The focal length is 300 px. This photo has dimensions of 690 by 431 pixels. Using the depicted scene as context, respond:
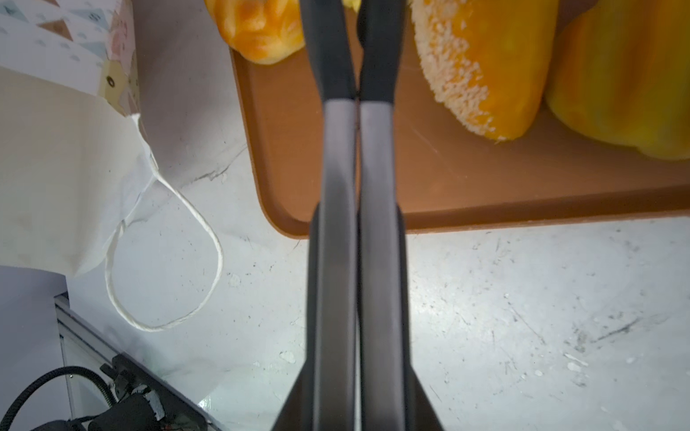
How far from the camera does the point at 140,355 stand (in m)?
0.429

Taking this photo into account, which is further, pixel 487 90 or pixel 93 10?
pixel 93 10

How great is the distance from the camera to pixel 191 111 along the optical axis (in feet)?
0.931

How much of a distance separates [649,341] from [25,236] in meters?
0.425

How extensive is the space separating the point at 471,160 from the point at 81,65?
0.206 metres

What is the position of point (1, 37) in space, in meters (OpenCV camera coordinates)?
(-0.150, -0.073, 0.131)

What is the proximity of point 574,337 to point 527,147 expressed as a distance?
101 millimetres

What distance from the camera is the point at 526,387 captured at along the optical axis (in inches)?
7.15

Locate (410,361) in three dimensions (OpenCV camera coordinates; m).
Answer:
(0.014, 0.029, 0.066)

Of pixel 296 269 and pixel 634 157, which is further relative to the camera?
pixel 296 269

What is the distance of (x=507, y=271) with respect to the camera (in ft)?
0.570

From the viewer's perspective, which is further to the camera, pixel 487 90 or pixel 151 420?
pixel 151 420

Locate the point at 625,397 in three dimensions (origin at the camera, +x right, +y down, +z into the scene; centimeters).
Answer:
(14.7, 8.9, 15.7)

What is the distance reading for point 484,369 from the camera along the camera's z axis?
0.192m

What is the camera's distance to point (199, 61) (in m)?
0.266

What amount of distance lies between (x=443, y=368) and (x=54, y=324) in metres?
0.713

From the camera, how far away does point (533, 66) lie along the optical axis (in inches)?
4.33

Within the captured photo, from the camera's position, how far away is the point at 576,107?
123 mm

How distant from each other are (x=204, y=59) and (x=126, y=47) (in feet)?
0.273

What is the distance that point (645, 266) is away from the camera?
0.466ft

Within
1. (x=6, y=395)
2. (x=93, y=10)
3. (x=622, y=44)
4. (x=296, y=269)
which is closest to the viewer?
(x=622, y=44)

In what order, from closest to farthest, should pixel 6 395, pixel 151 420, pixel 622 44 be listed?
pixel 622 44 → pixel 151 420 → pixel 6 395

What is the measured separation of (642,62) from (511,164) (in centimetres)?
6.7
